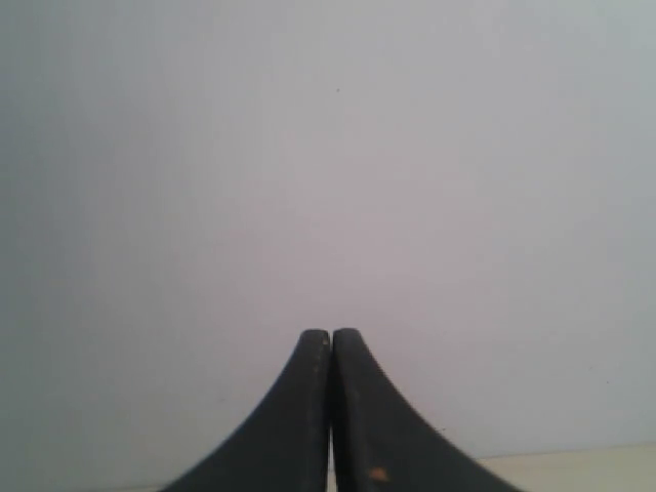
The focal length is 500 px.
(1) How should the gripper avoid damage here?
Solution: Don't press its tips into the wall.
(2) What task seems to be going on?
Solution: Unclear; no definite task is visible.
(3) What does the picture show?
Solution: A dark two-fingered gripper in front of a plain, pale wall, with a strip of light surface and a small, blurry orange-brown patch near the bottom.
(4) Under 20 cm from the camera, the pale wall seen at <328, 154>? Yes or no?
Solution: no
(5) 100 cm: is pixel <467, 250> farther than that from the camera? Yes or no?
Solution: no
